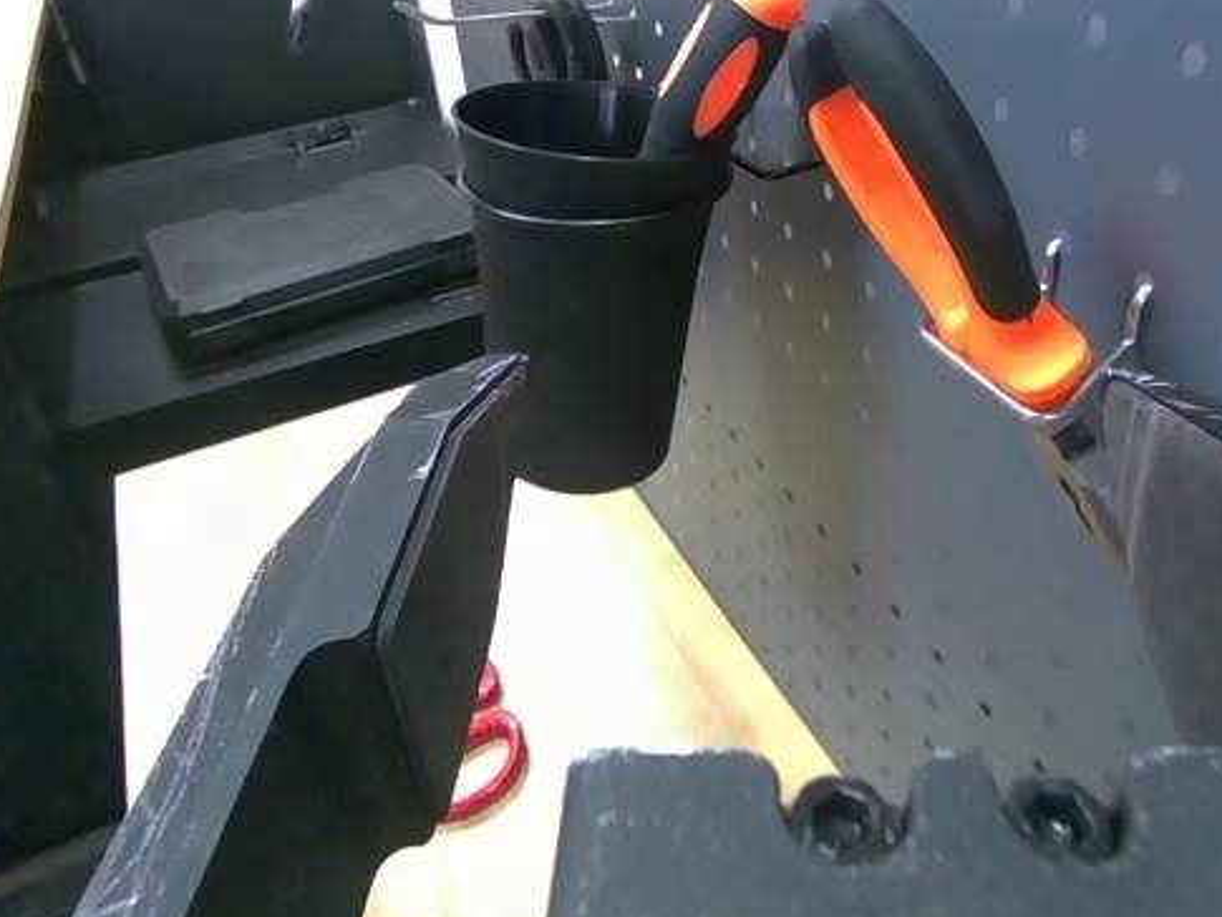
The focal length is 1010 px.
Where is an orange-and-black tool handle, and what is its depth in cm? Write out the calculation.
Pixel: (731, 51)
Opposite edges: (681, 46), (760, 90)
Size in the image = √((760 − 681)² + (90 − 46)²) = 90 px
Physical size ≈ 2.4 cm
Distance from the camera = focal length × physical size / size in the image = 1010 × 2.4 / 90 = 26.9 cm
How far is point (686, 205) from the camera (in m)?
0.280
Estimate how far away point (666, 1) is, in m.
0.380
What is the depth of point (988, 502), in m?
0.286
